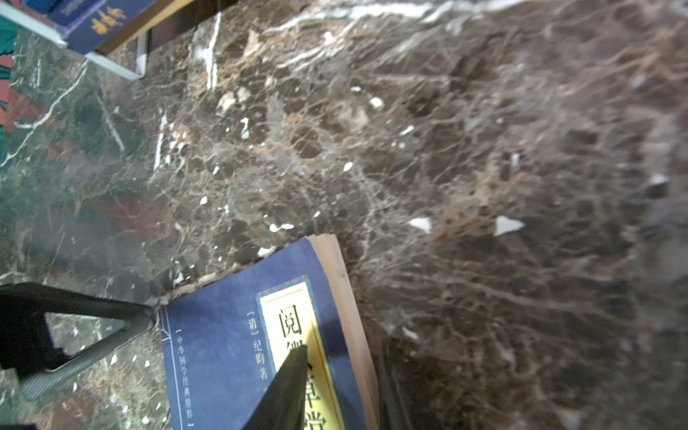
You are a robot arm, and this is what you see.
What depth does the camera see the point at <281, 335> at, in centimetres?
Depth: 10.4 centimetres.
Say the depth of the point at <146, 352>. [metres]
Depth: 0.169 metres.
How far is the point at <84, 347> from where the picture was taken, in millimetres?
Approximately 210 millimetres.
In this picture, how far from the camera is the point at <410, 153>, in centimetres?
Approximately 10.0 centimetres.
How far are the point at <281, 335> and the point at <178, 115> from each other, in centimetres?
About 16.4 centimetres, straight-line.
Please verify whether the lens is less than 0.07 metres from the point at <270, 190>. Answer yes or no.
No.
